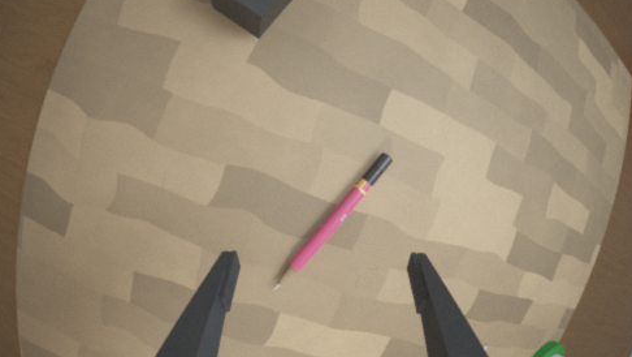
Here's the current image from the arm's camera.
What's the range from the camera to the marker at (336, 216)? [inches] I'd estimate 9.3 inches.
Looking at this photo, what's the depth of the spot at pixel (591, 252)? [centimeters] Maybe 34.2 centimeters.
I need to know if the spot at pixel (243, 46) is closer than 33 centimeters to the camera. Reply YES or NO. YES.
